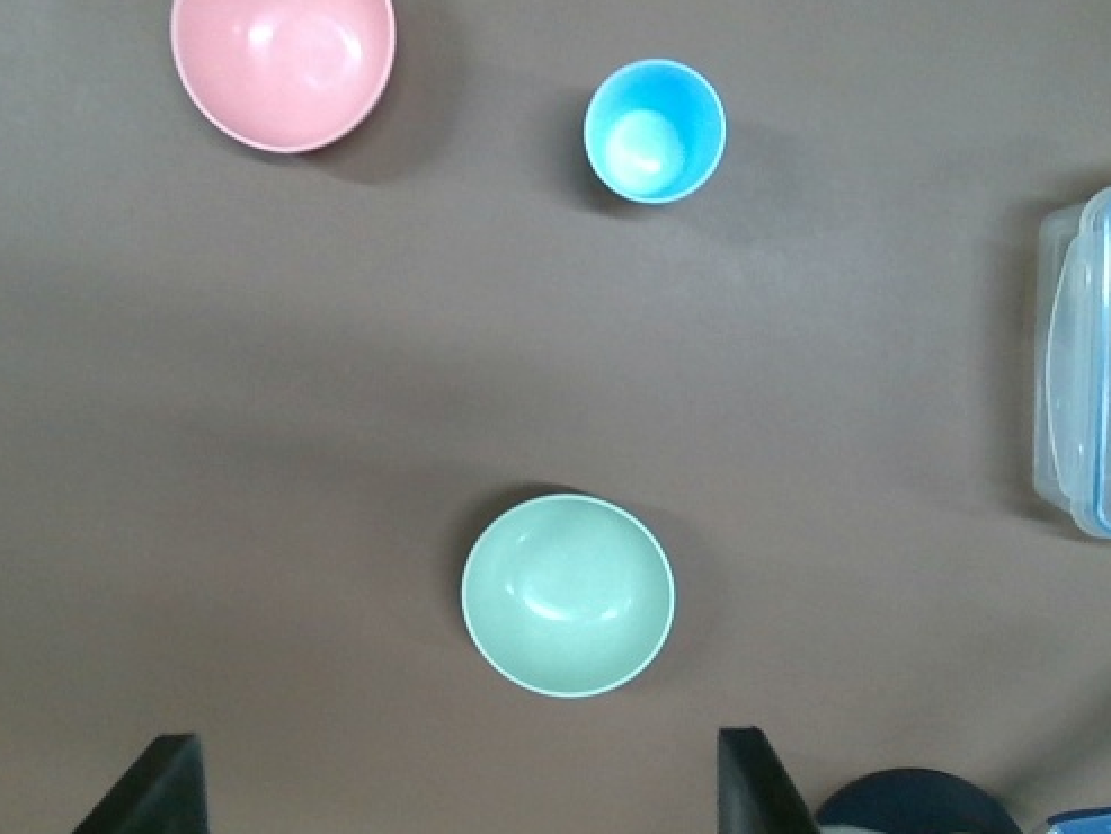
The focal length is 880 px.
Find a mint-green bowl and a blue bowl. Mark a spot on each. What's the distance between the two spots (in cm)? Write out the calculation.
Mint-green bowl: at (569, 589), depth ≈ 59.6 cm
Blue bowl: at (654, 116), depth ≈ 54.5 cm
Offset across the image ≈ 31.0 cm
Depth offset = 59.6 - 54.5 = 5.1 cm
Distance = √(offset across the image² + depth offset²) = √(31.0² + 5.1²) = 31.4 cm
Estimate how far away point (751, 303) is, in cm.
56.7
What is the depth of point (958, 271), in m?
0.553
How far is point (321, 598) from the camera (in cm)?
62.2
